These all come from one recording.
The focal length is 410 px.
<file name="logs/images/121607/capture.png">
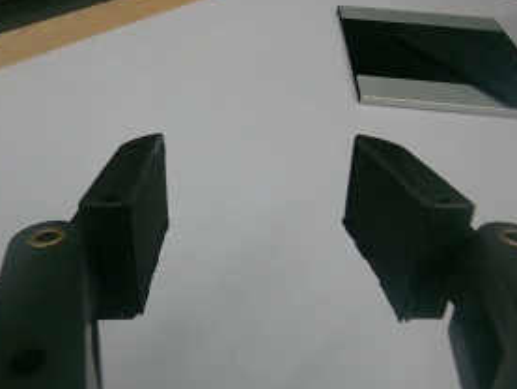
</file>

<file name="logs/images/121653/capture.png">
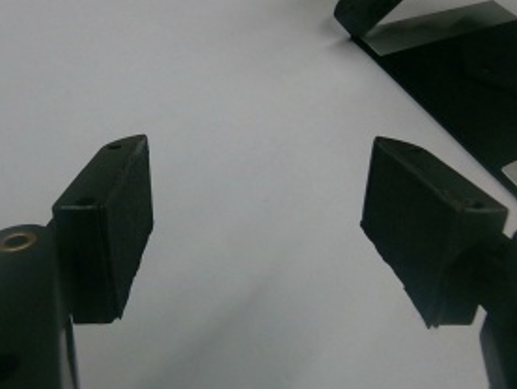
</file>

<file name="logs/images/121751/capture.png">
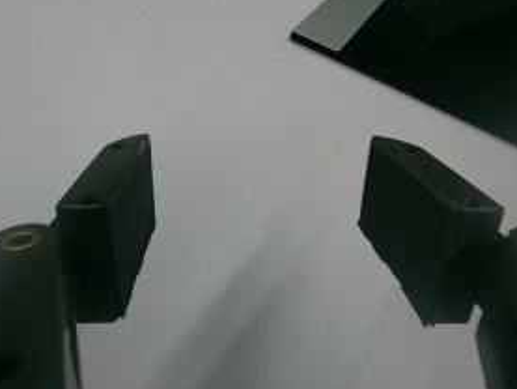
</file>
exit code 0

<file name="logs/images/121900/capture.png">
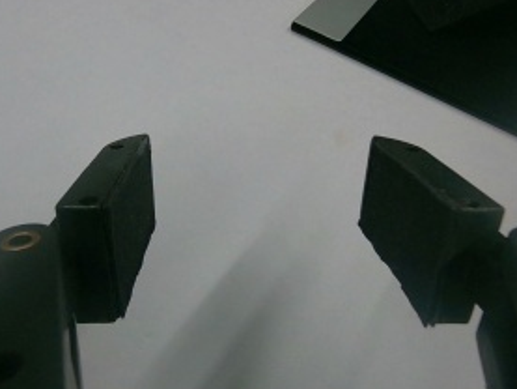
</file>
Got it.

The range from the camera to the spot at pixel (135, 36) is 21 centimeters.
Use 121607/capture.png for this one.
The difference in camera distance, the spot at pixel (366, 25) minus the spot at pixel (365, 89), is 7 centimeters.
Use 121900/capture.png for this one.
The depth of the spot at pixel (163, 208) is 15 centimeters.
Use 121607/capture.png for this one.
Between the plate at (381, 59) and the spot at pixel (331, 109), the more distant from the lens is the plate at (381, 59).
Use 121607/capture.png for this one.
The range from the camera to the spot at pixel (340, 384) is 17 centimeters.
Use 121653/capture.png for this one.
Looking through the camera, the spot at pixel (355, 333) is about 16 centimeters away.
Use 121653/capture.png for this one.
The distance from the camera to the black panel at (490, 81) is 28 centimeters.
